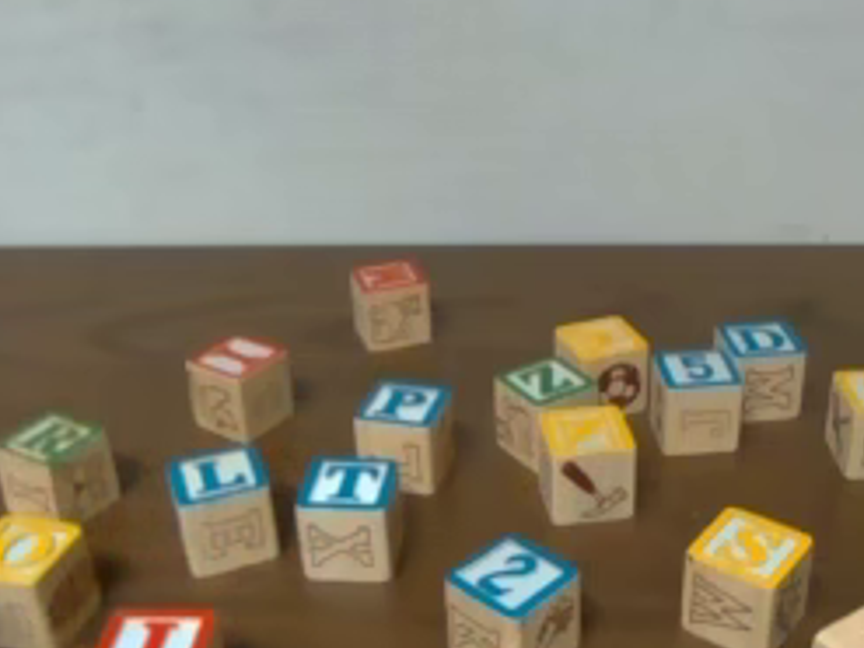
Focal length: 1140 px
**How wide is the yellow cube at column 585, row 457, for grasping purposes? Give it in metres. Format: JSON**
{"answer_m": 0.033}

